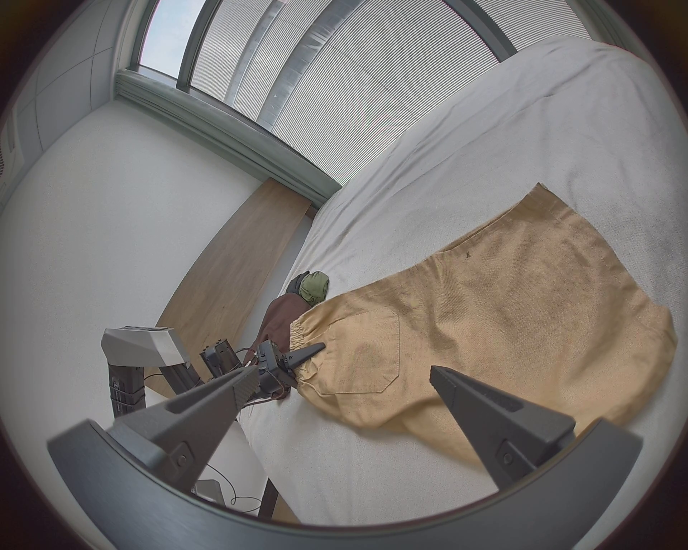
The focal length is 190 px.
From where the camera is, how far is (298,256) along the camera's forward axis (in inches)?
41.35

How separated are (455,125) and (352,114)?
2.533ft

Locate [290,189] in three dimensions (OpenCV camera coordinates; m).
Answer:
(-0.409, -0.662, 1.330)

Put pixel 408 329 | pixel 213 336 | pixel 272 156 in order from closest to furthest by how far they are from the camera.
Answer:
pixel 408 329 → pixel 213 336 → pixel 272 156

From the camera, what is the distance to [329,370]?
267mm

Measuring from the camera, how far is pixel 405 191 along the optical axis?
454 mm

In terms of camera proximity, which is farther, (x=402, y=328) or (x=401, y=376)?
(x=402, y=328)

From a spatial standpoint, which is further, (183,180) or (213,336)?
(183,180)

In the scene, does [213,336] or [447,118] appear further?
[213,336]

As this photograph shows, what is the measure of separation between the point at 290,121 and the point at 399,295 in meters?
1.37

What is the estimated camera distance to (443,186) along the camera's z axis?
334 millimetres

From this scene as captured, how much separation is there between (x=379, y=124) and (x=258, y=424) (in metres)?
1.53

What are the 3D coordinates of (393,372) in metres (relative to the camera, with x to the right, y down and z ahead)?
(0.060, 0.115, 0.201)

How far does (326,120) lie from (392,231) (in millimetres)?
1068

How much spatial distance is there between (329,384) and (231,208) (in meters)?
1.24

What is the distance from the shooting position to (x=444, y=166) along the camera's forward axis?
365 millimetres

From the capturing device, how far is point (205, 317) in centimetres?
75.7

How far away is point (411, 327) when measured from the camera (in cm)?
22.9

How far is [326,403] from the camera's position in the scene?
24.4cm

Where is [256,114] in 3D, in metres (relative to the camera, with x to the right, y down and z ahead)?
(-0.626, -1.155, 0.990)

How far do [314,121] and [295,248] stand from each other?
0.86 meters

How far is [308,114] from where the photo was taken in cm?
95.1

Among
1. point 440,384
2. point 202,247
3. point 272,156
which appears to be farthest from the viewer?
point 272,156
